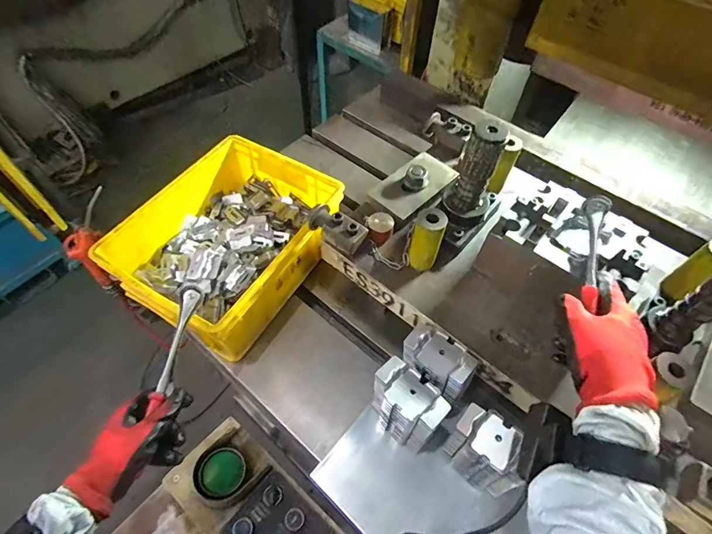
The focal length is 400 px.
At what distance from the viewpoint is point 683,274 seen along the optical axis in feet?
1.803

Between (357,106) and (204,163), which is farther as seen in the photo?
(357,106)

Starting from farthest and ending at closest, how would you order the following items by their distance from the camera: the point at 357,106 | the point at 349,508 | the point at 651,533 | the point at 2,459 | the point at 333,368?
the point at 2,459 > the point at 357,106 > the point at 333,368 > the point at 349,508 > the point at 651,533

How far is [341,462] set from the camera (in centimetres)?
56.1

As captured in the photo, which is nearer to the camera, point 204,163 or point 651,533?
point 651,533

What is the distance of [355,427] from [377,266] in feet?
0.796

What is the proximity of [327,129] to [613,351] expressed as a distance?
0.788 m

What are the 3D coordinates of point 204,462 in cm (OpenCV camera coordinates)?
(-24.7, 31.7, 64.2)

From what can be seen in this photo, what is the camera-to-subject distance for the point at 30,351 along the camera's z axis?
5.687 feet

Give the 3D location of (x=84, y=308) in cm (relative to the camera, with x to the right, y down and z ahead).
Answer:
(-122.8, 18.7, 178.9)

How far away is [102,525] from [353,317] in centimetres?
125.5

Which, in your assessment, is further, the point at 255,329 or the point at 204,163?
the point at 204,163

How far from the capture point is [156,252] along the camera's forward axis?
0.702 metres

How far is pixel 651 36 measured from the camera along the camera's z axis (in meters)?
0.269

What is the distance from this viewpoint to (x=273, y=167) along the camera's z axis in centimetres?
75.0

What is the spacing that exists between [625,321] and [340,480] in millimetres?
412

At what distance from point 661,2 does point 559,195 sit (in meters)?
0.312

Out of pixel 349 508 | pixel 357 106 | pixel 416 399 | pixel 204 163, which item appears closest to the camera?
pixel 416 399

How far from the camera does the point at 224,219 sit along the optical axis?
2.420ft

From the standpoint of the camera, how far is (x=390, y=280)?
0.587 meters

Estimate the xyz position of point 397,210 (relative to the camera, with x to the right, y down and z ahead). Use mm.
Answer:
(69, -93, 647)

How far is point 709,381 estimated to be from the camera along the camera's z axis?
1.607 feet

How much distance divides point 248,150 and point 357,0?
936mm
